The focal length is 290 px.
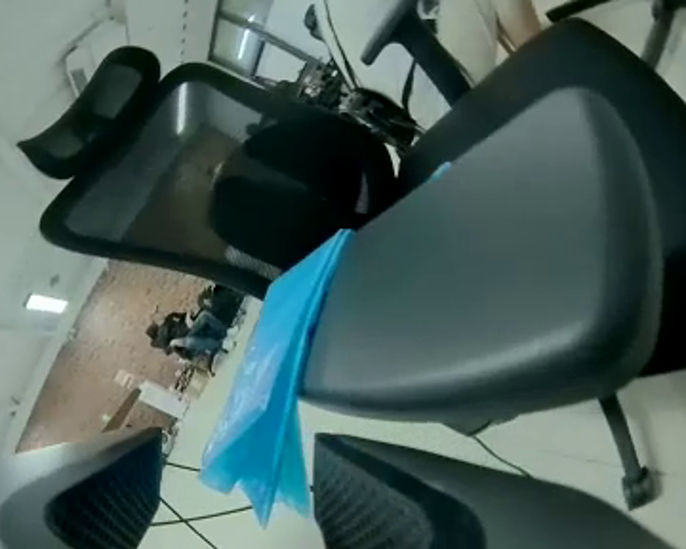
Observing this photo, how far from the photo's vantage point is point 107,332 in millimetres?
3444

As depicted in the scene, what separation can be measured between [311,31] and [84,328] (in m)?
5.215

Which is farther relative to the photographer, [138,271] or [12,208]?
[138,271]

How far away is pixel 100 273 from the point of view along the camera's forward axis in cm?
354.2

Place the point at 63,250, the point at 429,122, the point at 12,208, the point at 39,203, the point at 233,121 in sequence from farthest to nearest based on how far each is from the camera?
the point at 63,250 > the point at 39,203 > the point at 12,208 > the point at 429,122 > the point at 233,121

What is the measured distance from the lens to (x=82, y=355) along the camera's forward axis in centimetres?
315.9

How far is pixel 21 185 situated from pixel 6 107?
2.864ft

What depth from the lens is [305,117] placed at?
1.753 feet

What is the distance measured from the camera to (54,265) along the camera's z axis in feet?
8.587

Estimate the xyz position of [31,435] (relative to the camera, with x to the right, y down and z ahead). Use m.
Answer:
(-4.735, 2.690, 2.388)

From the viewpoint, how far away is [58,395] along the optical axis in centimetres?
280.1

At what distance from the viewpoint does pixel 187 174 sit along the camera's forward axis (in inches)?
16.02

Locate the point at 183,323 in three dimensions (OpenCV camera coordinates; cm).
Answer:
(-199.8, 63.1, 324.3)

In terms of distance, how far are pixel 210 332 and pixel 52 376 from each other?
9.867 feet

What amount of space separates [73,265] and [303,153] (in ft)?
15.910

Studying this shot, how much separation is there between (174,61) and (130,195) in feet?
15.891

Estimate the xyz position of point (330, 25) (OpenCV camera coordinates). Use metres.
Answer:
(0.018, -0.750, 0.747)

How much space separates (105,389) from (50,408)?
1.068 meters

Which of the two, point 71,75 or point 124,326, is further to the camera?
point 124,326

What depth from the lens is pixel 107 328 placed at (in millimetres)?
3454

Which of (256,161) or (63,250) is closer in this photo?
(256,161)

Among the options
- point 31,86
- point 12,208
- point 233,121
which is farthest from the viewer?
point 12,208

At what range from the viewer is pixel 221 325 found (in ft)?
10.982
